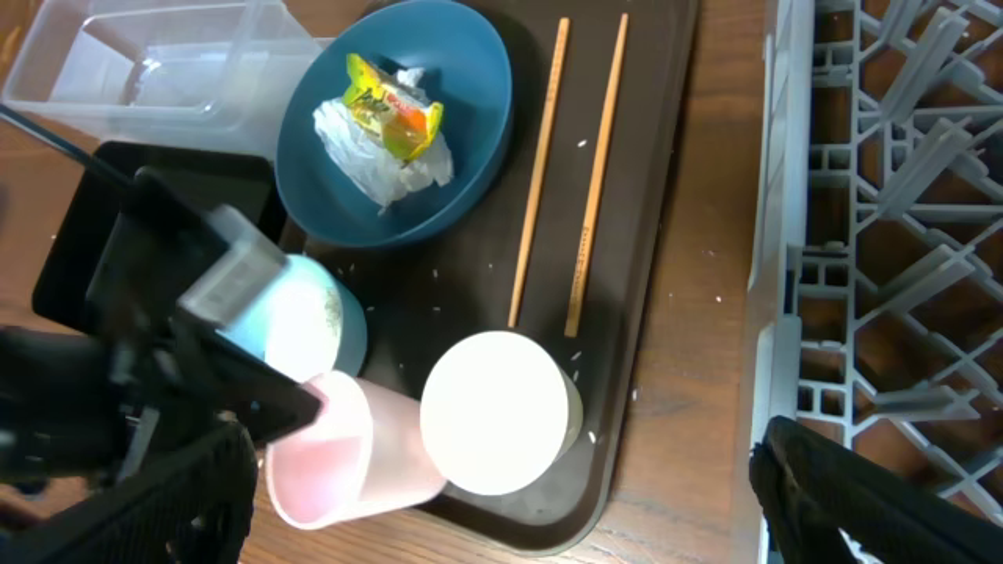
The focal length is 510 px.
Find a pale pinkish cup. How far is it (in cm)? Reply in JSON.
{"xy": [322, 469], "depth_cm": 27.1}
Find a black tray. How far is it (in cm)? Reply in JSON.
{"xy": [433, 310], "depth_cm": 36.6}
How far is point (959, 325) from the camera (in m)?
0.249
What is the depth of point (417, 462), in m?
0.278
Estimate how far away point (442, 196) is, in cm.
38.4
